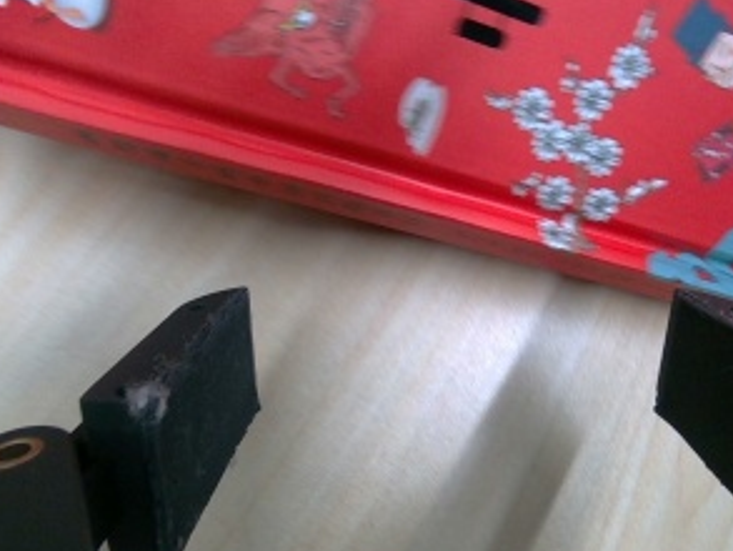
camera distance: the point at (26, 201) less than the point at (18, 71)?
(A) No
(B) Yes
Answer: A
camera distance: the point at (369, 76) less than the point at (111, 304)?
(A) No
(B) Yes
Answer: B
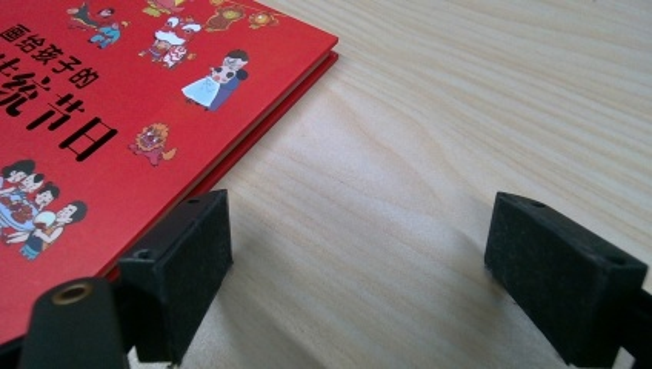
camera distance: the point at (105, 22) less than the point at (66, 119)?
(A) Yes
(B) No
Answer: B
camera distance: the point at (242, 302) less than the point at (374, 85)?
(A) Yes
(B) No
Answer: A
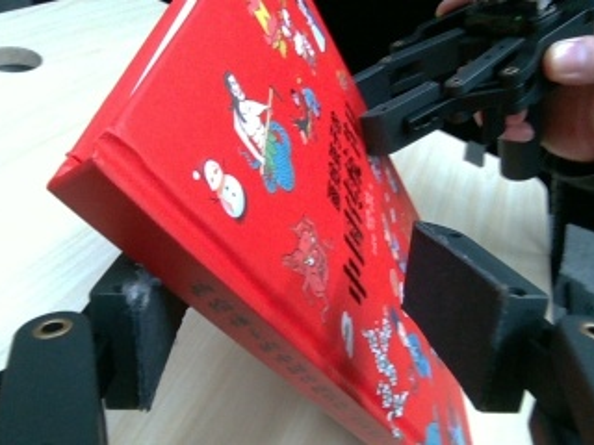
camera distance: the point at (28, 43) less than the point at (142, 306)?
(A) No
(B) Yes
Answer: A
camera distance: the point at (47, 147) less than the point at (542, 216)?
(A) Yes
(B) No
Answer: A
